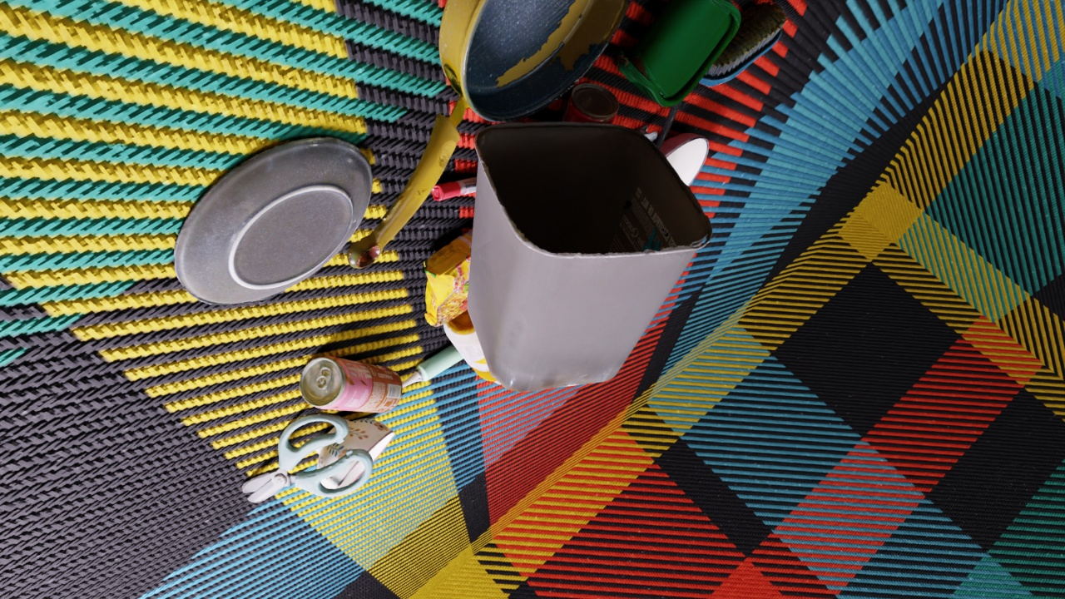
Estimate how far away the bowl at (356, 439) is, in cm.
99.8
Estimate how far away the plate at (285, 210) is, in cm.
62.3
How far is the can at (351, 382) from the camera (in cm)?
88.7
